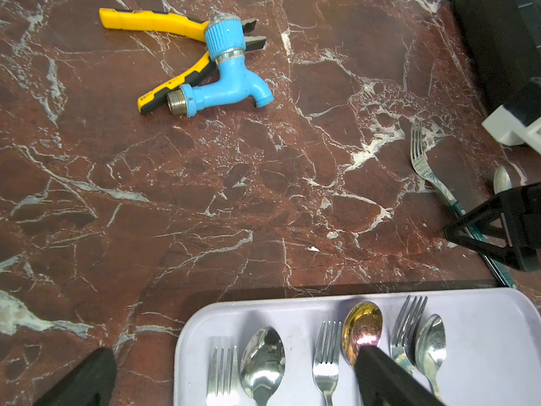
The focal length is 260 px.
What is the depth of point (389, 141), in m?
0.315
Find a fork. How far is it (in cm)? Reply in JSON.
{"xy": [222, 397], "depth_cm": 19.3}
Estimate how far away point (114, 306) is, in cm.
19.8
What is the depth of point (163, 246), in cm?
21.9
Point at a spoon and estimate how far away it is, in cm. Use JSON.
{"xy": [265, 359], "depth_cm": 19.0}
